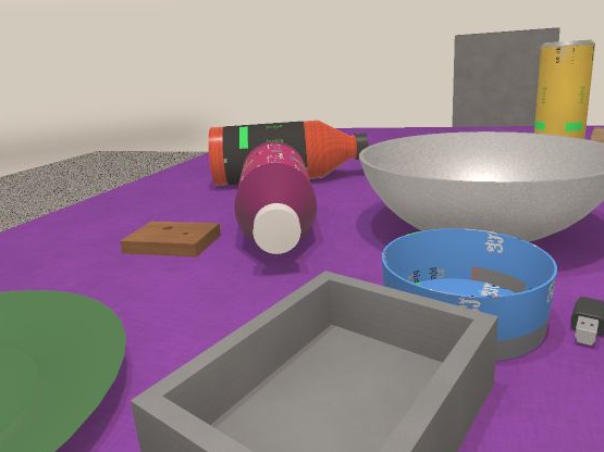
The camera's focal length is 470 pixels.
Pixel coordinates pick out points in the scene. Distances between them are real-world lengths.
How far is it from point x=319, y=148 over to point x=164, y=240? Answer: 216 mm
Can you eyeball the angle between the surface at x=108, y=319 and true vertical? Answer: 80°
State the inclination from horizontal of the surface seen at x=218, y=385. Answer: 90°
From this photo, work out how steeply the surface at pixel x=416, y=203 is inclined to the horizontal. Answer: 63°
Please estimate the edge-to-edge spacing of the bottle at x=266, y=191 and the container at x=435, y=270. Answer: 61 mm
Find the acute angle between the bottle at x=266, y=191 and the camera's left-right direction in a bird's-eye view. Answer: 86°
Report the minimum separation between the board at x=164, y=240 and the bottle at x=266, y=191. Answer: 21 mm
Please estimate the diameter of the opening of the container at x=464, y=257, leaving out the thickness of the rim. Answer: 80 mm
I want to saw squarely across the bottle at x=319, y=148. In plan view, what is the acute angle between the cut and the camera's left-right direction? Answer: 88°
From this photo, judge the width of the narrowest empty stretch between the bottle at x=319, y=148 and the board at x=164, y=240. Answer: 125 mm
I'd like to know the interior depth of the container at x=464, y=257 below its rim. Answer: 31 mm
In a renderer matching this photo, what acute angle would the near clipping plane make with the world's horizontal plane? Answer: 70°
